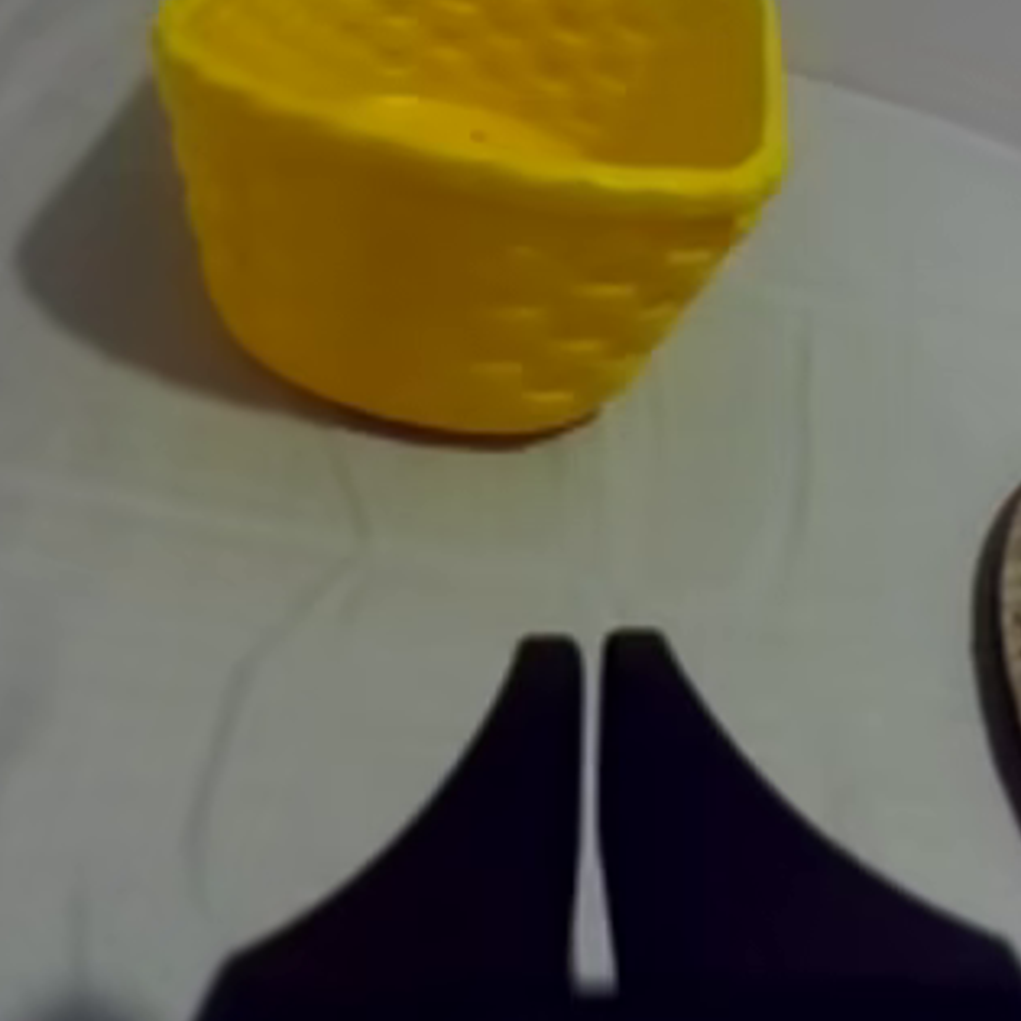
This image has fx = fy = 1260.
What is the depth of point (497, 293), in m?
0.363
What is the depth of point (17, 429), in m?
0.374
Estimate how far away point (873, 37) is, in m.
0.692
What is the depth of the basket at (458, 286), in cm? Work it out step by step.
True size ≈ 18.3 cm
Opposite edges: (154, 47), (738, 242)
Apparent size = √((738 − 154)² + (242 − 47)²) = 616 px
Distance = focal length × true size ÷ apparent size = 1260 × 18.3 ÷ 616 = 37.4 cm
